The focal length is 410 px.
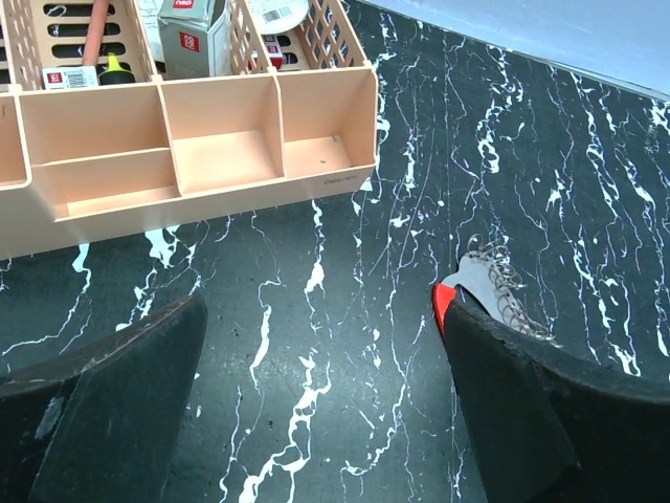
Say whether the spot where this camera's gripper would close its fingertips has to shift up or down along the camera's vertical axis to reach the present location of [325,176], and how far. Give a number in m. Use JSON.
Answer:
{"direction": "up", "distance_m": 0.082}

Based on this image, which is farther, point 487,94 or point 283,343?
point 487,94

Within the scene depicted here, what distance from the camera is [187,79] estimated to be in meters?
0.293

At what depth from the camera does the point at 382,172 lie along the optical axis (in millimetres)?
401

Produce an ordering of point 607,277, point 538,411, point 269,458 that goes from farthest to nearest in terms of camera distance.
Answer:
point 607,277
point 269,458
point 538,411

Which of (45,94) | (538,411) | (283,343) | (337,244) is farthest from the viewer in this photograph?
(337,244)

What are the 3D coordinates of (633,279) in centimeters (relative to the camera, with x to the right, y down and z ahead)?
(33.2, 2.7, 43.9)

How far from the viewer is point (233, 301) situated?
317 mm

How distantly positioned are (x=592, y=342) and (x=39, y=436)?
45.0 centimetres

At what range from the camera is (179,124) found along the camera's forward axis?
305 mm

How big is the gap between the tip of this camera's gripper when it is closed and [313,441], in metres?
0.186

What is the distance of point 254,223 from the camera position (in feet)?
1.130

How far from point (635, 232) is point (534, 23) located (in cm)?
29.1

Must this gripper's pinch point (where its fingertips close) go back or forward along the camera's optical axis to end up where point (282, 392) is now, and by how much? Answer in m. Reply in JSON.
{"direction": "forward", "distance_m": 0.152}

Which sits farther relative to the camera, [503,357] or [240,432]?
[240,432]

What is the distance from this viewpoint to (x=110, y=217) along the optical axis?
0.922ft

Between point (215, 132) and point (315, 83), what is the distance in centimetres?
8.9

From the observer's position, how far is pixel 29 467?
0.211 ft

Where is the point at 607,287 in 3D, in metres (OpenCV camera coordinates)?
(0.293, 0.035, 0.424)

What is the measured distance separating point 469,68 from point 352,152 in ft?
0.750

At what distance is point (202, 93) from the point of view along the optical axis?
284mm

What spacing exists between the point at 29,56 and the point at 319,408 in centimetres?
33.8

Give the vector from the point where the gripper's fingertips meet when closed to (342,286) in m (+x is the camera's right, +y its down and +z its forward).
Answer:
(0.015, 0.008, 0.196)

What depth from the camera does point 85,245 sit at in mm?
302

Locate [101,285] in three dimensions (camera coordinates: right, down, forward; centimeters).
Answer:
(-16.4, 2.3, 29.5)

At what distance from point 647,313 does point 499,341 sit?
44.1cm
